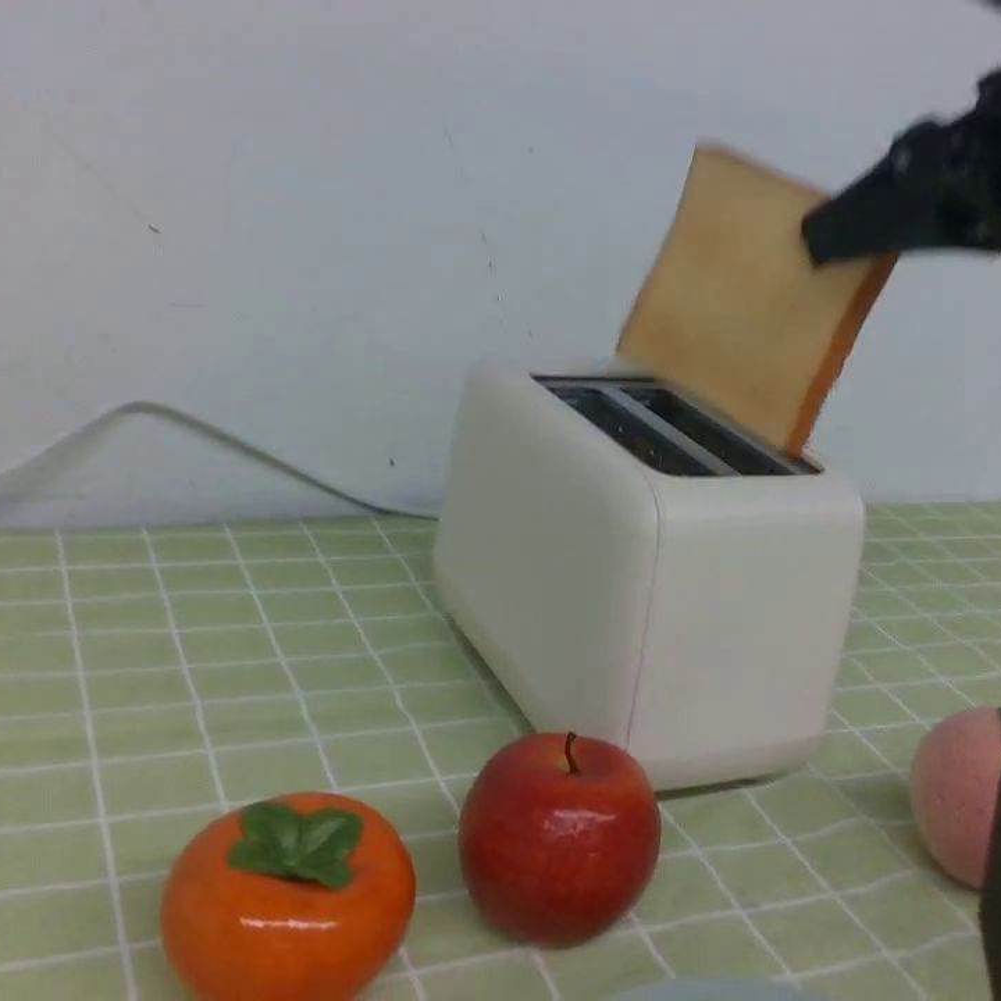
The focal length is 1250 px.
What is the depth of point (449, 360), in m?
0.84
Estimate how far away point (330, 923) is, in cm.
40.4
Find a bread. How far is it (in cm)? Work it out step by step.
Position in the image: (744, 321)
Opposite edges: (700, 400), (806, 184)
Size in pixels = sqrt((806 - 700)^2 + (400 - 184)^2) = 241 px
Real size ≈ 11.3 cm
Distance from the camera = focal length * real size / size in pixels = 1250 * 11.3 / 241 = 58.6 cm
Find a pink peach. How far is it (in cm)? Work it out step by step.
Position in the image: (959, 755)
Opposite edges: (933, 857), (993, 707)
Size in pixels = sqrt((993 - 933)^2 + (857 - 707)^2) = 162 px
Real size ≈ 7.1 cm
Distance from the camera = focal length * real size / size in pixels = 1250 * 7.1 / 162 = 54.8 cm
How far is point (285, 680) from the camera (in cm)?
62.7
